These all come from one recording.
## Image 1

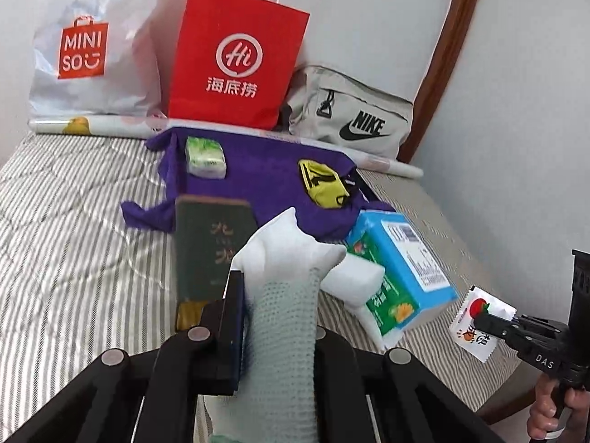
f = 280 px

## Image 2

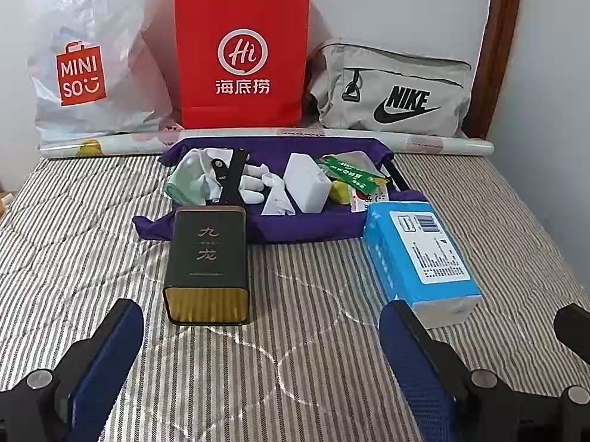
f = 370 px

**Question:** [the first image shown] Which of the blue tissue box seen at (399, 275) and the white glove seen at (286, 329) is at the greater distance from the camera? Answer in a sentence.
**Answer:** The blue tissue box lies farther out.

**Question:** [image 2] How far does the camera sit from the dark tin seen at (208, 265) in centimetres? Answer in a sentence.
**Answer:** The depth is 34.0 cm.

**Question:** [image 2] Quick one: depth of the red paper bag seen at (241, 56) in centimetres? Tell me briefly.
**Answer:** Depth: 59.4 cm.

